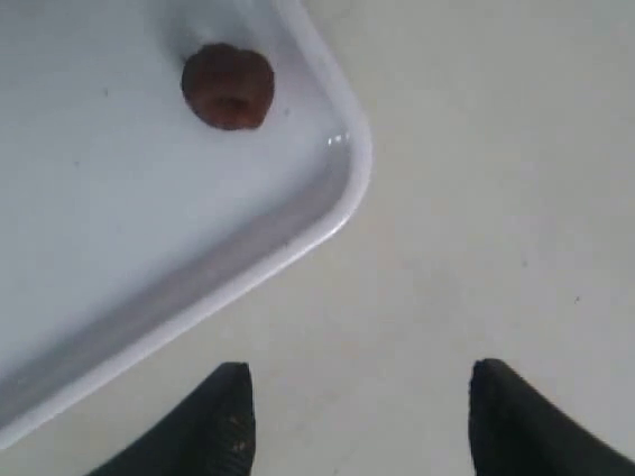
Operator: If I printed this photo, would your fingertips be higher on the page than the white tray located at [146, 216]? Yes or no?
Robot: No
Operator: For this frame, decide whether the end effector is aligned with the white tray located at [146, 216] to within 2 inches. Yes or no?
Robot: No
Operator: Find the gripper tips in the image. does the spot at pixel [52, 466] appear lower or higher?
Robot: Lower
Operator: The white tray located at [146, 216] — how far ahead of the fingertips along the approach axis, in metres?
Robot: 0.079 metres
